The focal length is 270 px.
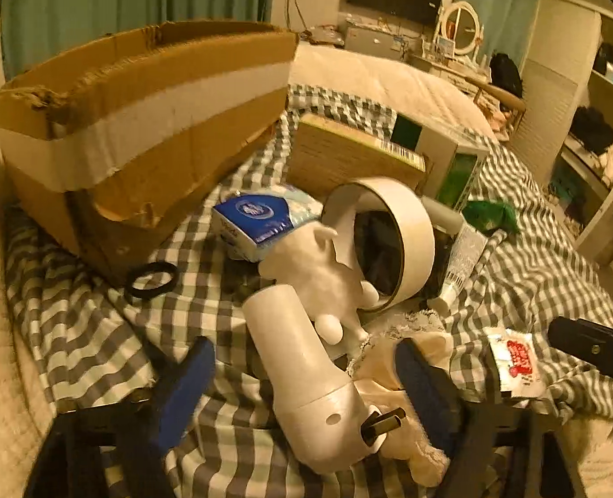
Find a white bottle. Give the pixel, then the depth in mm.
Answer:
[302,372], 106 mm

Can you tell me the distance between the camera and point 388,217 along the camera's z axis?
199 mm

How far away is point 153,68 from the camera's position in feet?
0.310

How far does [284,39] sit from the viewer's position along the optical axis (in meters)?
0.206

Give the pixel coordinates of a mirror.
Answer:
(385, 239)

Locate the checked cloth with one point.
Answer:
[208,275]

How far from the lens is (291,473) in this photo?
0.317ft

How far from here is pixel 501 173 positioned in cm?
34.8

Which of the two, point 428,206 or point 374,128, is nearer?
point 428,206

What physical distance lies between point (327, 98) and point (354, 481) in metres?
0.440

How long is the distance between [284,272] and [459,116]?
0.488m

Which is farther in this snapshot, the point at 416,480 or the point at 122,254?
the point at 122,254

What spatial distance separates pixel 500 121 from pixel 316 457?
6.318 feet

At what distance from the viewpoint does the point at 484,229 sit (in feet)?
0.855

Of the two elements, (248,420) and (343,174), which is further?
(343,174)

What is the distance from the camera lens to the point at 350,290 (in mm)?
155

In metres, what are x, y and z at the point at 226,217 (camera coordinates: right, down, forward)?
(-0.052, -0.021, 0.172)

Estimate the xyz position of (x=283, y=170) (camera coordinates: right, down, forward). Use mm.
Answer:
(-24, -82, 275)

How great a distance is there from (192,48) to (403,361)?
186 mm

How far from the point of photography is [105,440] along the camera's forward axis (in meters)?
0.047
